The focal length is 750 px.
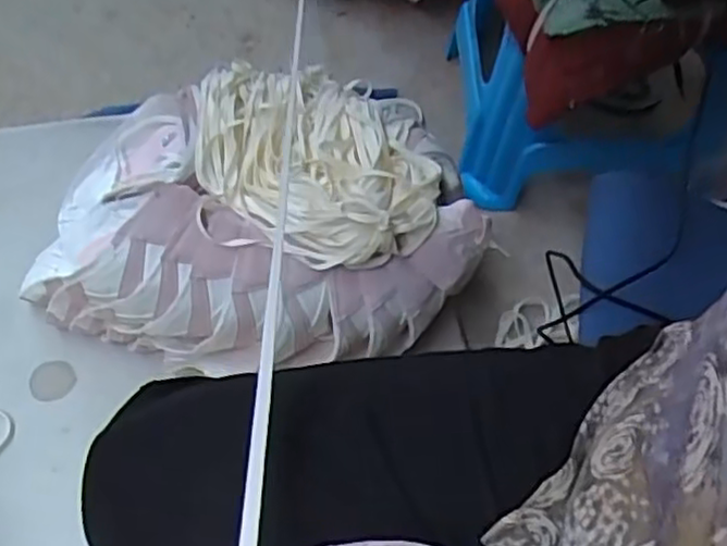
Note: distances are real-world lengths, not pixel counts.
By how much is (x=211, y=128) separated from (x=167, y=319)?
0.703 ft

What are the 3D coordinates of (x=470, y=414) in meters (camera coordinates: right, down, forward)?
(0.055, 0.073, 0.393)

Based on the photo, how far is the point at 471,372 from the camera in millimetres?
421

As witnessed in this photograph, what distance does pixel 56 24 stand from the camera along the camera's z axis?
111.4 centimetres

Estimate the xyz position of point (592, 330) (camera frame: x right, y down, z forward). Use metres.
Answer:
(0.168, 0.042, 0.563)

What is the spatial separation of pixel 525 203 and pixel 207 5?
580mm

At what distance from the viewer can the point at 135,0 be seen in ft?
3.765

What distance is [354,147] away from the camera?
77.5 cm

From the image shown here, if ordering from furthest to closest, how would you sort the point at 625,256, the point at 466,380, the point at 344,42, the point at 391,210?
1. the point at 344,42
2. the point at 391,210
3. the point at 625,256
4. the point at 466,380

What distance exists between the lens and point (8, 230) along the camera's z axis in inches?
36.08

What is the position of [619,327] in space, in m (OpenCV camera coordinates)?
(0.187, 0.040, 0.562)

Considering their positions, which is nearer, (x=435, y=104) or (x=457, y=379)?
(x=457, y=379)

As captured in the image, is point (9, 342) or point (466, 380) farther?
point (9, 342)

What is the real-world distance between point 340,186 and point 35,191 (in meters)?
0.461

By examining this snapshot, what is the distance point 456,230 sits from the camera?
728 mm

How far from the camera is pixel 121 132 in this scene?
940 mm

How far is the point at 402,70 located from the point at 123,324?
0.631 m

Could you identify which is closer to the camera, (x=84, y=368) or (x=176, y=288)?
(x=176, y=288)

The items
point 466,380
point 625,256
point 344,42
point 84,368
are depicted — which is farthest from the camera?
point 344,42

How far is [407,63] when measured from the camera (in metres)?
1.166

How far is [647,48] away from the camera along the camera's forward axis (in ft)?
2.285

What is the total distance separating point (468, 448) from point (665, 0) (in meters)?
0.491

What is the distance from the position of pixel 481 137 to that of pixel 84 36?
631 mm
